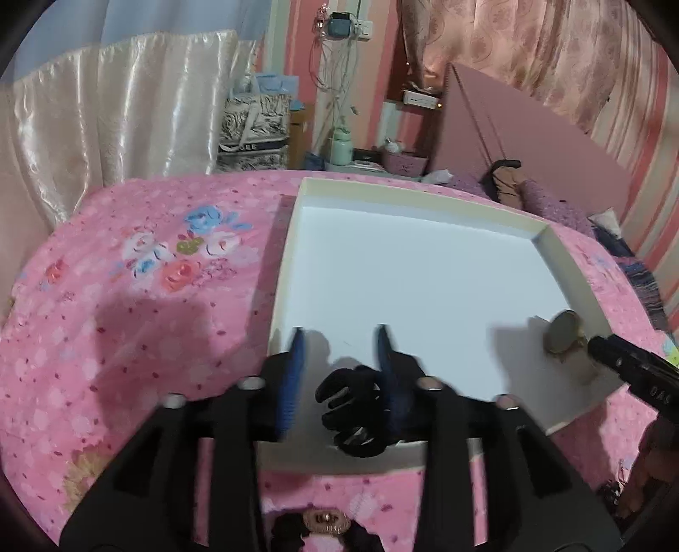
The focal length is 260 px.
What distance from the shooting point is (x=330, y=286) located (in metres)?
0.197

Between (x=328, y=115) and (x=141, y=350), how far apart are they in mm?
1128

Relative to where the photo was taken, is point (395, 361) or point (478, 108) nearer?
point (395, 361)

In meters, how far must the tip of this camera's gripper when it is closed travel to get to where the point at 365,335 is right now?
0.046

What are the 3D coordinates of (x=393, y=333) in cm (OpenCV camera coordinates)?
(3.7, 4.4, 17.6)

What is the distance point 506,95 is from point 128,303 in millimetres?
1407

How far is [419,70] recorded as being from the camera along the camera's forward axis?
2.710 ft

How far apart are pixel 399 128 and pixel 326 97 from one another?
0.351 m

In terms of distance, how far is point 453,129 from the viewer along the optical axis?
91.7 cm

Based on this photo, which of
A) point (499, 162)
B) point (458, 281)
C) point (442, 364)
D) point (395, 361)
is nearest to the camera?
point (395, 361)

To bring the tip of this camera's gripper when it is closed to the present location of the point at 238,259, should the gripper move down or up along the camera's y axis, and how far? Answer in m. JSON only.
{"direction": "up", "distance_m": 0.044}

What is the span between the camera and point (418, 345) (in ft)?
0.561

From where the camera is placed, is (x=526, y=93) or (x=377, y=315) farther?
(x=526, y=93)

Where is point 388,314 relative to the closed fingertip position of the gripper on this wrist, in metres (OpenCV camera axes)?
(0.036, -0.003, 0.056)

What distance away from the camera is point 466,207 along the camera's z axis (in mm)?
265

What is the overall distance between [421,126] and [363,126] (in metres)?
0.272

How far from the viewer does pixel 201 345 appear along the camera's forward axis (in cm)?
14.7

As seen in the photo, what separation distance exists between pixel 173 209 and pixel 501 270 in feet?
1.142

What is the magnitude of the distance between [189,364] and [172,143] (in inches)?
21.00

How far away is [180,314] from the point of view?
0.156 meters

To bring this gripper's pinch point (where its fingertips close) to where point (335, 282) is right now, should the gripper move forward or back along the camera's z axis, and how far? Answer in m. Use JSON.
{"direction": "forward", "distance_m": 0.071}

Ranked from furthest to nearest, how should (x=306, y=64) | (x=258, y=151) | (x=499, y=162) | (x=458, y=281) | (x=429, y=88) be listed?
(x=499, y=162) → (x=429, y=88) → (x=306, y=64) → (x=258, y=151) → (x=458, y=281)

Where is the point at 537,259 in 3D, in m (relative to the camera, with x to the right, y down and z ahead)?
(0.252, -0.014, 0.266)

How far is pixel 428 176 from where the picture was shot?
1.041 metres

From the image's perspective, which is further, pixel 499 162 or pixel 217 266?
pixel 499 162

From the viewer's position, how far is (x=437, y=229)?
267mm

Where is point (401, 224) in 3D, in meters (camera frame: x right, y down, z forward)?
(0.063, -0.047, 0.263)
